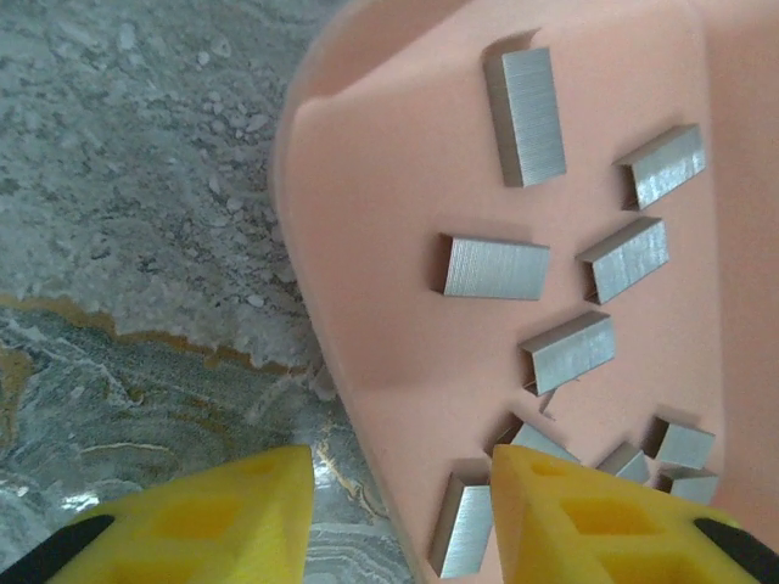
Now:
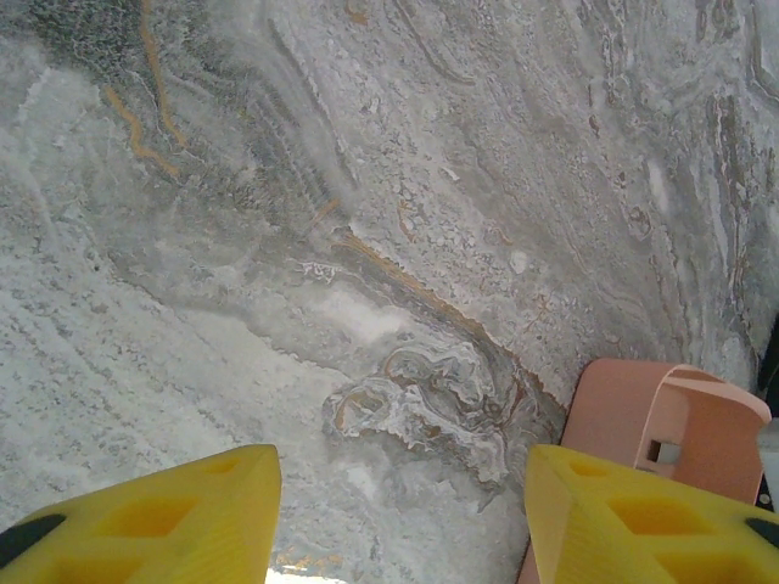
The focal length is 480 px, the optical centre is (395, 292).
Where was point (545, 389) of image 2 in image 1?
[128, 327]
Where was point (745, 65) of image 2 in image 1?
out of view
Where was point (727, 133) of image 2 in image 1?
out of view
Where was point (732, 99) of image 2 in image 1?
out of view
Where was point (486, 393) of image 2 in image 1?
out of view
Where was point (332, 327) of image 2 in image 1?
out of view
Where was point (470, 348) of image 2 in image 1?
out of view
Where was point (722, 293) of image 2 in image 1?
out of view
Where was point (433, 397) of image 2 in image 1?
out of view
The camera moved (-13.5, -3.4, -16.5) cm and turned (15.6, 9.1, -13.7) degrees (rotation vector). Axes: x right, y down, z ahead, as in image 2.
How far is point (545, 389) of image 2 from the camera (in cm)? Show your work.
Match in image 1: (128, 327)
Lens distortion: small
Without the rotation = (128, 327) rotated by (-15.6, -9.1, 13.7) degrees = (-15, 388)
Parallax in x = -15 - 545 = -560 px
Pixels from centre = -15 - 395 = -410 px
Depth = (focal length * move right - pixels from centre * move ahead) / parallax = (480 * (-13.5) - (-410) * (-16.5)) / (-560) = (-6480 - 6765) / (-560) = -13245 / (-560) = 23.7 cm
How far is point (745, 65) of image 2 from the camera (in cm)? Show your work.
Match in image 1: out of view, so can't triangulate
Estimated depth ≈ 30.4 cm
